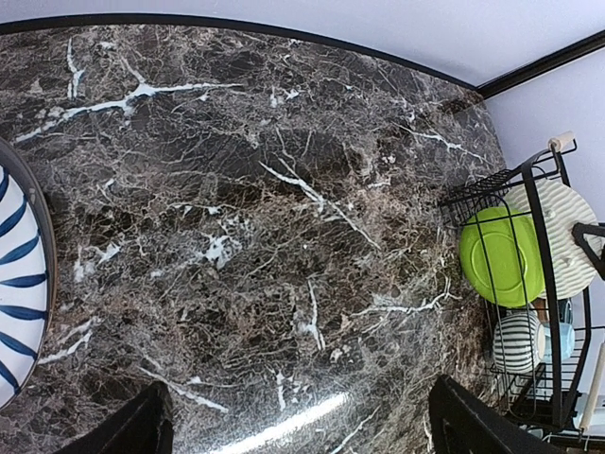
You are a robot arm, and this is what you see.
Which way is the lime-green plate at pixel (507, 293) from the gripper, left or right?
right
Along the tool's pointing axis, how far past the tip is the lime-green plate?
24.8 cm
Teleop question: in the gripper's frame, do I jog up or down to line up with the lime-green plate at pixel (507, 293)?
down
